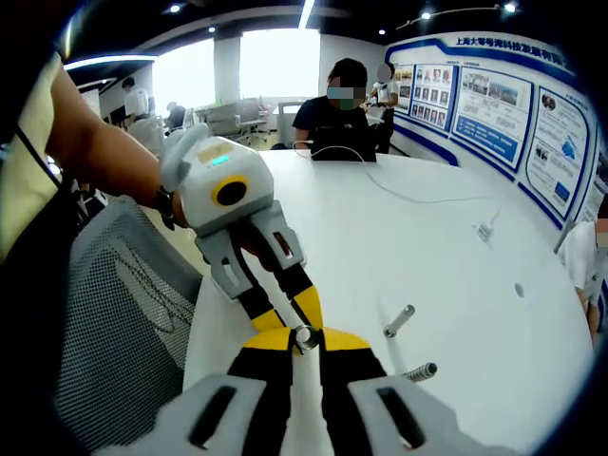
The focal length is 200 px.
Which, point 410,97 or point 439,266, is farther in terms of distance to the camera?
point 410,97

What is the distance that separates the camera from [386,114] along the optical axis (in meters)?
1.912

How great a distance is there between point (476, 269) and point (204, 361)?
46.3 centimetres

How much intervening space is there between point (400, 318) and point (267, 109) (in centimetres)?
457.0

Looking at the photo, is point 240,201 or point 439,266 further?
point 439,266

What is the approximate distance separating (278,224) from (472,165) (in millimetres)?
2741

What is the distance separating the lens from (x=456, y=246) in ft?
1.080

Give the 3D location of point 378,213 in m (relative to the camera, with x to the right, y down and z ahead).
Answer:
(0.149, -0.045, 0.402)

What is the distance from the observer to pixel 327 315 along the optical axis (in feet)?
0.754

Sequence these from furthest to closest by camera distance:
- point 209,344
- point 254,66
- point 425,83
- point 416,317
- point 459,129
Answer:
point 254,66
point 425,83
point 459,129
point 416,317
point 209,344

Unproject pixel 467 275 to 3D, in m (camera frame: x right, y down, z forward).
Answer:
(0.289, 0.074, 0.271)

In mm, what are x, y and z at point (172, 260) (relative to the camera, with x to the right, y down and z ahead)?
(-179, 34, 221)

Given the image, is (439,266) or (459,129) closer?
(439,266)

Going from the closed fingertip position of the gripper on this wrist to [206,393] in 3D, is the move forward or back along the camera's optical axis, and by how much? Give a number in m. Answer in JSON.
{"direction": "back", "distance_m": 0.082}

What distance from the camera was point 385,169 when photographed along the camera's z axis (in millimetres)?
600

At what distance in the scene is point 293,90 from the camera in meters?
3.470

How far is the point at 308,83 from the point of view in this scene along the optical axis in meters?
3.381

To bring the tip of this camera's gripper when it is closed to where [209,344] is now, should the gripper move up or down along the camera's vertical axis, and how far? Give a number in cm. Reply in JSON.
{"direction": "down", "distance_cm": 6.6}

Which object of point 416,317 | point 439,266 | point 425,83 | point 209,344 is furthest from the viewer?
point 425,83

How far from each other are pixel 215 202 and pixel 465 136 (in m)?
2.916

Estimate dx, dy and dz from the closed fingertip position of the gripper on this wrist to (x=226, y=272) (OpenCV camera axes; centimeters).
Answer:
(-7.2, -3.0, 3.2)

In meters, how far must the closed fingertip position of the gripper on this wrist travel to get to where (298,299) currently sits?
0.039

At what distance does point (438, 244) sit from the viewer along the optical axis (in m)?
0.333

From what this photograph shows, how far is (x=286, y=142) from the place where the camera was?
1.376m

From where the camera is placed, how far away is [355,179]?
20.70 inches

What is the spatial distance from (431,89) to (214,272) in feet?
11.876

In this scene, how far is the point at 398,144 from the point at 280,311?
420.1 centimetres
